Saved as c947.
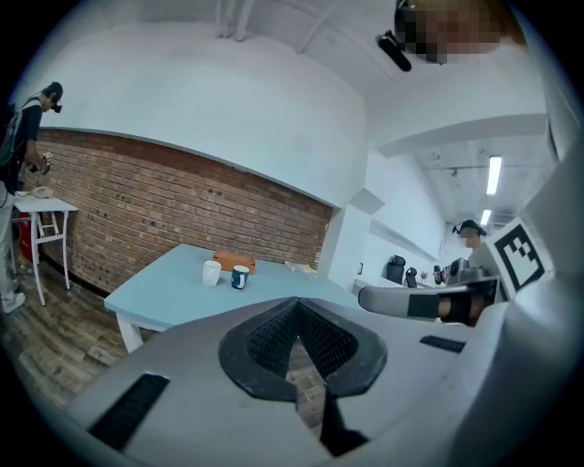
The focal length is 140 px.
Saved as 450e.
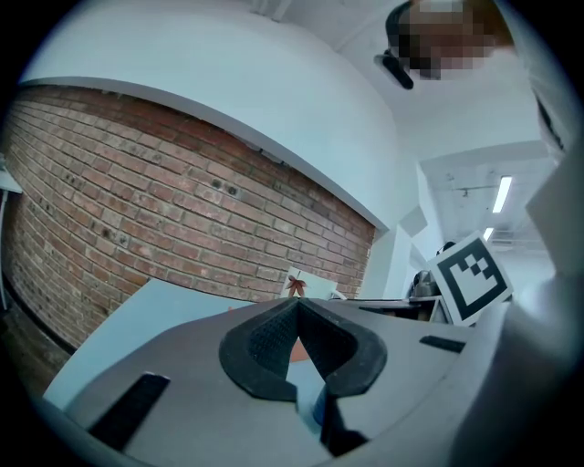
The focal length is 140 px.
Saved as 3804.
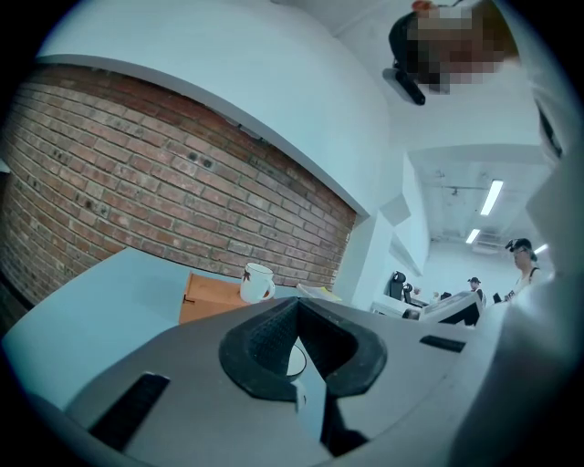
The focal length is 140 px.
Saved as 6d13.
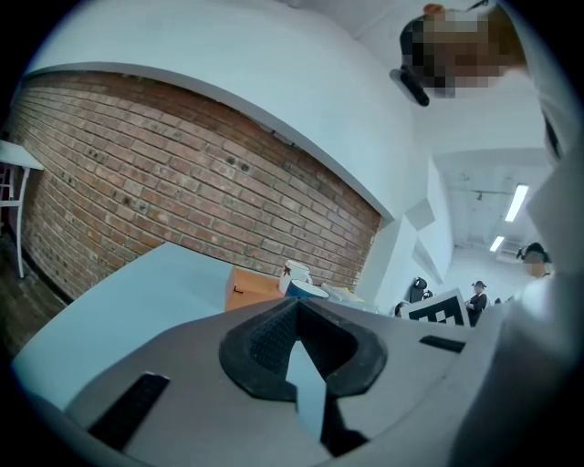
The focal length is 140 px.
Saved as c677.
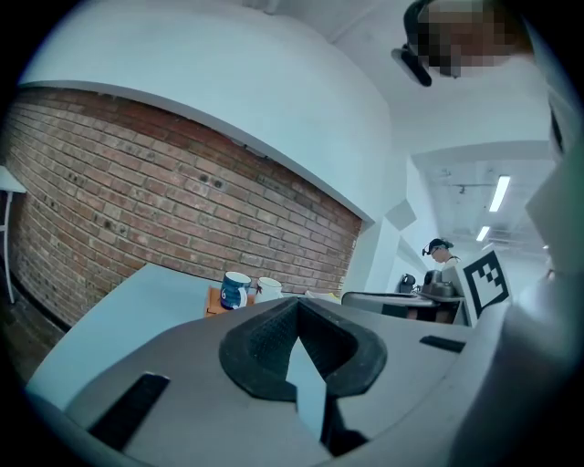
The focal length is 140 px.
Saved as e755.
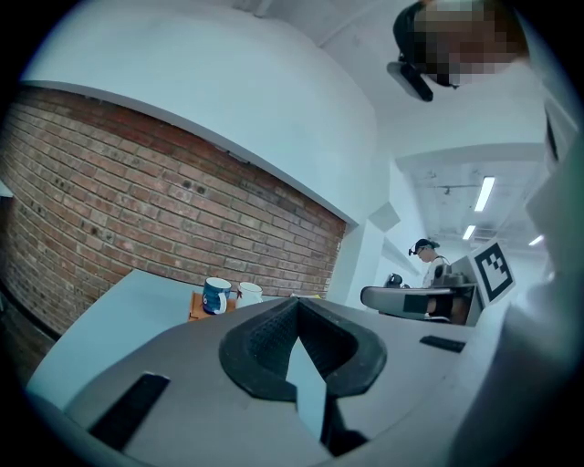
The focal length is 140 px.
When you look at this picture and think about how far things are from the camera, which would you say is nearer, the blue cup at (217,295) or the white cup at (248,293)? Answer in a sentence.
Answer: Between the blue cup at (217,295) and the white cup at (248,293), the one more in the foreground is the blue cup.
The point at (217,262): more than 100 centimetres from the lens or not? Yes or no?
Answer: no
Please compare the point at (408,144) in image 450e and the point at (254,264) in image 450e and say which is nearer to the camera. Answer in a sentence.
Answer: Between the point at (408,144) in image 450e and the point at (254,264) in image 450e, the one closer to the camera is the point at (254,264) in image 450e.
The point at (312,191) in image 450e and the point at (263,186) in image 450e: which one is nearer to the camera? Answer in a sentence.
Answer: Comparing how far the point at (312,191) in image 450e and the point at (263,186) in image 450e are from the camera, the nearer is the point at (263,186) in image 450e.
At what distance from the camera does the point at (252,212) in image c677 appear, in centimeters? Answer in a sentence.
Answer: Along the camera's viewing axis, the point at (252,212) in image c677 is 65.7 centimetres out.
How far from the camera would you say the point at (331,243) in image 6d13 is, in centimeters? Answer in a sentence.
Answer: Along the camera's viewing axis, the point at (331,243) in image 6d13 is 83.8 centimetres out.
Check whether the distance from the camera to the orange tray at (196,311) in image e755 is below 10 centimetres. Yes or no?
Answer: no
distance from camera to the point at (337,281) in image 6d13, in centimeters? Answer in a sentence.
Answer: Seen from the camera, the point at (337,281) in image 6d13 lies at a depth of 90.3 centimetres.
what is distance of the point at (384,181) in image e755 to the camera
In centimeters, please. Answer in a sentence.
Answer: In camera coordinates, the point at (384,181) in image e755 has a depth of 95.1 centimetres.
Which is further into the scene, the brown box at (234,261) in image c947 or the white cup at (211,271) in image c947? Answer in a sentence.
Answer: Of the brown box at (234,261) in image c947 and the white cup at (211,271) in image c947, the more distant from the viewpoint is the brown box.
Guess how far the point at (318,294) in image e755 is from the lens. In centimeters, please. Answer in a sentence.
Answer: In camera coordinates, the point at (318,294) in image e755 has a depth of 100.5 centimetres.
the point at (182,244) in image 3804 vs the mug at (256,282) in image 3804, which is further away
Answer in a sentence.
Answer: Comparing the mug at (256,282) in image 3804 and the point at (182,244) in image 3804, the more distant object is the point at (182,244) in image 3804.
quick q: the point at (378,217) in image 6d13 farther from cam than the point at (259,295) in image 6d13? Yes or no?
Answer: yes
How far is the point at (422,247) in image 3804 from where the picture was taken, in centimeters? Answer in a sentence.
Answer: The image puts the point at (422,247) in image 3804 at a depth of 247.4 centimetres.
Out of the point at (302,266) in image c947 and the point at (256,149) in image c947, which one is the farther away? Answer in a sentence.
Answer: Of the point at (302,266) in image c947 and the point at (256,149) in image c947, the one with the larger depth is the point at (302,266) in image c947.
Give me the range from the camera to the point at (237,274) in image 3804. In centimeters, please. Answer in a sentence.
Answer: The depth of the point at (237,274) in image 3804 is 61.5 centimetres.
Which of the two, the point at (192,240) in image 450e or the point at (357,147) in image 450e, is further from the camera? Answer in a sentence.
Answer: Of the point at (192,240) in image 450e and the point at (357,147) in image 450e, the one farther from the camera is the point at (357,147) in image 450e.
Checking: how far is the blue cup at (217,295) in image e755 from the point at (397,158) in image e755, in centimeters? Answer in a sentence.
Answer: The blue cup at (217,295) in image e755 and the point at (397,158) in image e755 are 162.0 centimetres apart.
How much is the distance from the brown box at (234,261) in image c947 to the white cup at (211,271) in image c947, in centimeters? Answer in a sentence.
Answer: The segment joining the brown box at (234,261) in image c947 and the white cup at (211,271) in image c947 has a length of 22.8 centimetres.
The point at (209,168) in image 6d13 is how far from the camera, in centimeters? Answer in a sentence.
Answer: The point at (209,168) in image 6d13 lies at roughly 51.5 centimetres from the camera.
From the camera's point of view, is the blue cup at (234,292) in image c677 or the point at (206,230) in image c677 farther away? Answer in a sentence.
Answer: Of the point at (206,230) in image c677 and the blue cup at (234,292) in image c677, the more remote from the camera is the point at (206,230) in image c677.
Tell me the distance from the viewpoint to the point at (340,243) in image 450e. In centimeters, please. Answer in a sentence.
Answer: Relative to the camera, the point at (340,243) in image 450e sits at a depth of 84.3 centimetres.
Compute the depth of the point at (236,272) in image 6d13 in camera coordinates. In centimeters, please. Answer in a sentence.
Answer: The range from the camera to the point at (236,272) in image 6d13 is 37.5 centimetres.
